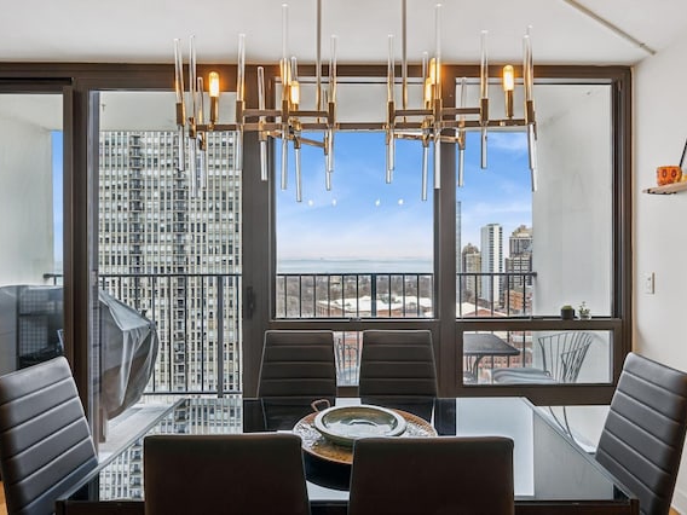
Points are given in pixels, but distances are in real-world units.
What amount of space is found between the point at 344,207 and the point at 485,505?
2.46 meters

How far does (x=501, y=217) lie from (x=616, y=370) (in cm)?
125

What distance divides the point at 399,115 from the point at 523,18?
4.48 ft

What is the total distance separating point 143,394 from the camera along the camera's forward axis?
11.9ft

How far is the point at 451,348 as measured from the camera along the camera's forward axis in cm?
306

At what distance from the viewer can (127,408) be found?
340 centimetres

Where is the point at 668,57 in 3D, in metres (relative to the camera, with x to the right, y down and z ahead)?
(1.87, -1.15, 2.65)

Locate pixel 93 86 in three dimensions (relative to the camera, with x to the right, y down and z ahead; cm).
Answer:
(-159, -109, 307)

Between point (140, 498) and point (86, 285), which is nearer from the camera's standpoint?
point (140, 498)

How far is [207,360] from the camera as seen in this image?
3.97 m

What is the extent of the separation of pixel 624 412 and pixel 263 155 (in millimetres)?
1697

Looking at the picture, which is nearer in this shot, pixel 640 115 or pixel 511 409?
pixel 511 409

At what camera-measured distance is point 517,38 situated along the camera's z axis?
2.65m

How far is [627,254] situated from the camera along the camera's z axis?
3023 mm

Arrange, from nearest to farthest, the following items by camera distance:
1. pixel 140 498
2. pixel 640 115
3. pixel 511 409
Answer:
pixel 140 498 → pixel 511 409 → pixel 640 115

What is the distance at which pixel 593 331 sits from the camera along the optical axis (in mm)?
3081

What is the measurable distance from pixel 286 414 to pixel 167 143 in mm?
2190

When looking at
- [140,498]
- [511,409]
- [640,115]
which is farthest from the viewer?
[640,115]

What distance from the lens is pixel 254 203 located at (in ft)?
10.2

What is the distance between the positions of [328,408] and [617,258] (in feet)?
7.35

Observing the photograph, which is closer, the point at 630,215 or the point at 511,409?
the point at 511,409

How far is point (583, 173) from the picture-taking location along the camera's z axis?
3198 millimetres

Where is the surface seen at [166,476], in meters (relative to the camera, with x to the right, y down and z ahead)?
(-0.39, 0.49, 1.06)
